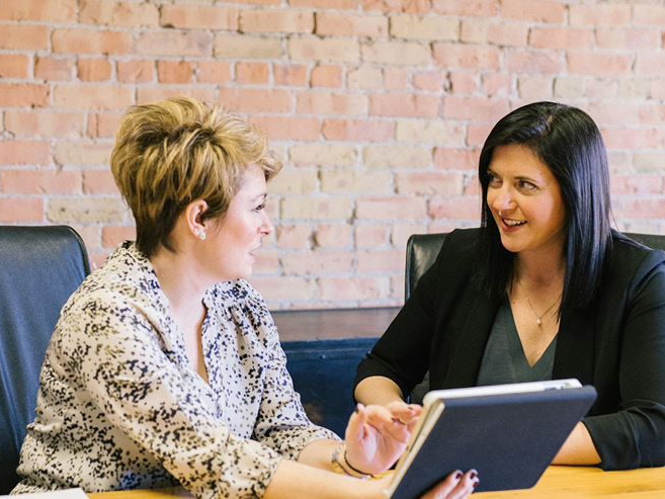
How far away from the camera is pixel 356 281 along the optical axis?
9.38 ft

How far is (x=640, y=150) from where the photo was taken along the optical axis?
3.08 metres

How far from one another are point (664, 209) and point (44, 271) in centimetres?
205

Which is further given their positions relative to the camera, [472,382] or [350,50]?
[350,50]

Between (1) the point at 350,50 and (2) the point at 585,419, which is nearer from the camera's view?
(2) the point at 585,419

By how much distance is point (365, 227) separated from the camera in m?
2.85

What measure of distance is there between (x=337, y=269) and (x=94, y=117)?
803 mm

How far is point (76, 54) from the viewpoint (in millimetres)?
2536

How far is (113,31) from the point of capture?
2.56 metres

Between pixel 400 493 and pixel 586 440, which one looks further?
pixel 586 440

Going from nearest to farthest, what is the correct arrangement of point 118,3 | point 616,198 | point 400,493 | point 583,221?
point 400,493, point 583,221, point 118,3, point 616,198

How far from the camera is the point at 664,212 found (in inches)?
123

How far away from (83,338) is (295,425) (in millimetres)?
424

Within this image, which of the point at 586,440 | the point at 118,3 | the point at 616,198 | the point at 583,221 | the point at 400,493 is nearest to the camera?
the point at 400,493

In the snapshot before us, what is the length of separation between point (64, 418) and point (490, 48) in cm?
193

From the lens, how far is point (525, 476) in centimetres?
125

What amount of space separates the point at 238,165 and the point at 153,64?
1302 millimetres

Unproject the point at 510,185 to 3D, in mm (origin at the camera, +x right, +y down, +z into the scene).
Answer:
(318, -114, 1769)

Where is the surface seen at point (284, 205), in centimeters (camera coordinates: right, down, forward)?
(-13, -12, 276)

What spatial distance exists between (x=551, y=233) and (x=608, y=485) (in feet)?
1.74

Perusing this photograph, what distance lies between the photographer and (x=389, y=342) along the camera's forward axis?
193 cm

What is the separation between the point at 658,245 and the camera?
1.98m

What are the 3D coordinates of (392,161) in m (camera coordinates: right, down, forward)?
(0.17, -0.25, 2.86)
